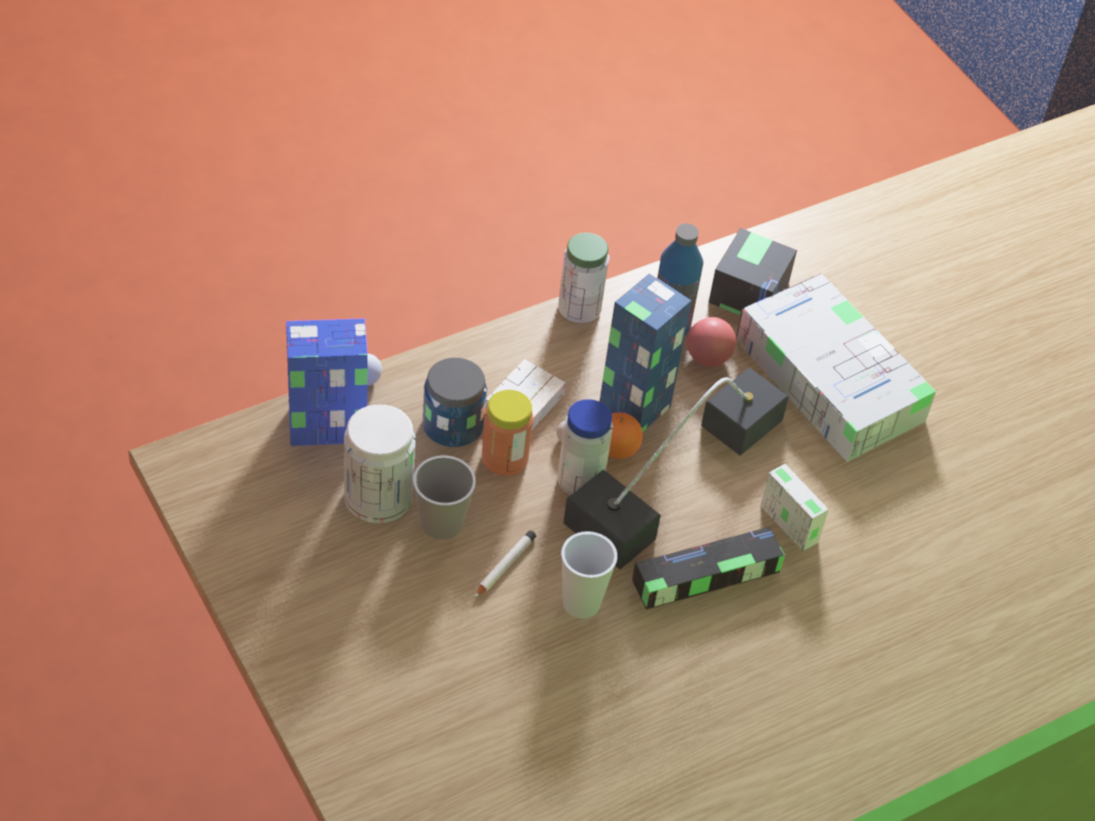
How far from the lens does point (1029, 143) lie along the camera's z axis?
121.33 inches

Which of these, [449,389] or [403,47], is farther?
[403,47]

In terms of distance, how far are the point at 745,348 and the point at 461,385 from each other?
433 mm

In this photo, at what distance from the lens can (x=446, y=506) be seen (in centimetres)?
245.4

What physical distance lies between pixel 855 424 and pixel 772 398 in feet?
0.374

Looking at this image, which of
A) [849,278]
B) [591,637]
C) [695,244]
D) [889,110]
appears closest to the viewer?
[591,637]

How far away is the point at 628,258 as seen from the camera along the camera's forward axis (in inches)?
148.10

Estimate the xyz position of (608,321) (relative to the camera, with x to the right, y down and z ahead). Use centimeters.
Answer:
(8.4, -12.3, 278.1)

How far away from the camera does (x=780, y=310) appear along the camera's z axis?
273.2 centimetres

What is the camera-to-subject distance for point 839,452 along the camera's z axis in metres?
2.662

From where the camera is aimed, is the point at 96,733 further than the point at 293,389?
Yes

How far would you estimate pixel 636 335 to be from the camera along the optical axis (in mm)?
2529

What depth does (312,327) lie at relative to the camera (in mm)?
2501

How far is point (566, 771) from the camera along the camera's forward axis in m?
2.331

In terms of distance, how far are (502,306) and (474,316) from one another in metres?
0.058

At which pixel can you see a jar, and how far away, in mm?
(507, 432), 2524 mm

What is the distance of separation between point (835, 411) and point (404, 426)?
576 millimetres

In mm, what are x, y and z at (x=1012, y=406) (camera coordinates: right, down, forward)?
(631, -6, 2740)
